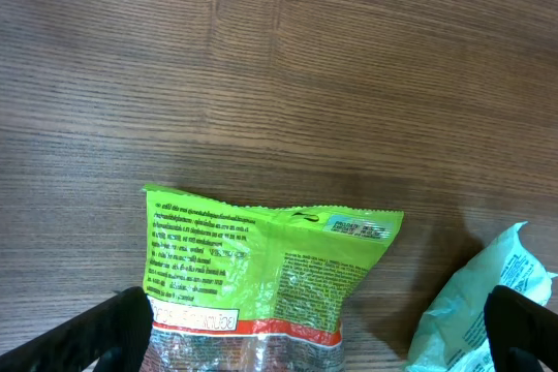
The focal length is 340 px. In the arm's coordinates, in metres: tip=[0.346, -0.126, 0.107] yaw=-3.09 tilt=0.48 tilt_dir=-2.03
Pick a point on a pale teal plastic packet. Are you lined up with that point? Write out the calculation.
Pale teal plastic packet: pixel (451, 344)
Spot straight below the gripper: (277, 241)
Offset right in the image ≈ 0.112 m
Offset up in the image ≈ -0.072 m
Image right, in the arm's axes = (cos(yaw), sin(yaw)) = (cos(-3.09), sin(-3.09)) = (-0.999, -0.052)
Image up, in the arm's axes = (-sin(yaw), cos(yaw)) = (0.052, -0.999)
Move = offset right × image right + offset up × image up = 0.112 × (-0.999, -0.052) + (-0.072) × (0.052, -0.999) = (-0.116, 0.066) m
Target = tip + move = (0.346, -0.126) + (-0.116, 0.066) = (0.230, -0.060) m
Length of the move = √((-0.116)² + 0.066²) = 0.133 m
Lined up (within 0.02 m)? 0.133 ≥ 0.02, so no
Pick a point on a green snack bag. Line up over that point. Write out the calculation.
Green snack bag: pixel (255, 269)
Spot straight below the gripper: (277, 241)
Offset right in the image ≈ -0.011 m
Offset up in the image ≈ -0.014 m
Image right, in the arm's axes = (cos(yaw), sin(yaw)) = (cos(-3.09), sin(-3.09)) = (-0.999, -0.052)
Image up, in the arm's axes = (-sin(yaw), cos(yaw)) = (0.052, -0.999)
Move = offset right × image right + offset up × image up = -0.011 × (-0.999, -0.052) + (-0.014) × (0.052, -0.999) = (0.010, 0.015) m
Target = tip + move = (0.346, -0.126) + (0.010, 0.015) = (0.356, -0.111) m
Length of the move = √(0.010² + 0.015²) = 0.018 m
Lined up before moving (within 0.02 m)? 0.018 < 0.02, so yes
